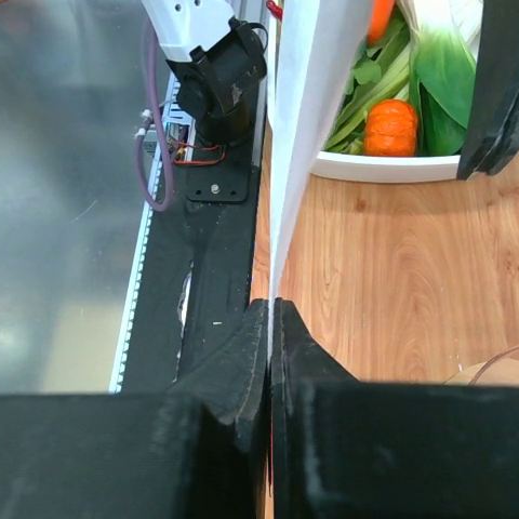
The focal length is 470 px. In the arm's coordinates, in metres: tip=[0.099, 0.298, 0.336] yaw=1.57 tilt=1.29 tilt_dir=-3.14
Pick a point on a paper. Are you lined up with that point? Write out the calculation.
Paper: at (325, 24)
Going straight down, the gripper lands at: (280, 409)
Error right in the picture: about 0.019 m
Error up in the picture: about 0.026 m
Picture right, in the arm's axes = (cos(yaw), sin(yaw)) = (cos(1.57), sin(1.57)) = (0.001, 1.000)
Picture up, in the arm's axes = (-sin(yaw), cos(yaw)) = (-1.000, 0.001)
Move = error right * picture right + error up * picture up = 0.019 * (0.001, 1.000) + 0.026 * (-1.000, 0.001) = (-0.026, 0.019) m
Goal = tip + move = (0.099, 0.298) + (-0.026, 0.019) = (0.073, 0.317) m
Distance to move = sqrt((-0.026)^2 + 0.019^2) = 0.032 m
Lined up (within 0.02 m)? 0.032 >= 0.02, so no
